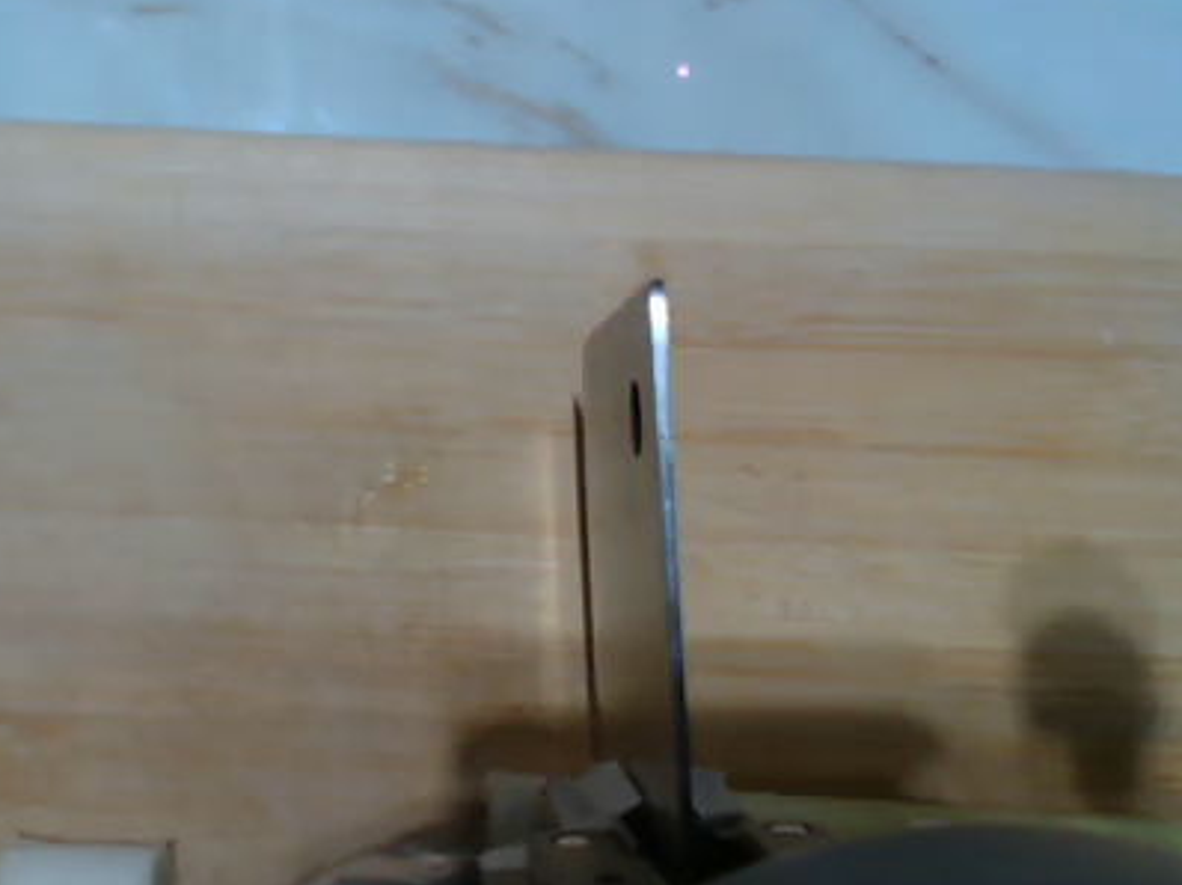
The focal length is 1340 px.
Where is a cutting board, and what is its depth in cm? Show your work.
Position in the image: (114, 390)
Opposite edges: (441, 814), (471, 149)
Size in pixels = √((471 - 441)² + (814 - 149)²) = 666 px
Physical size ≈ 13.5 cm
Distance = focal length × physical size / size in pixels = 1340 × 13.5 / 666 = 27.2 cm
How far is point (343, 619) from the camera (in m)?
0.273
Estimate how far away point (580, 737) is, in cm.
27.3
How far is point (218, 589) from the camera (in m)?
0.272
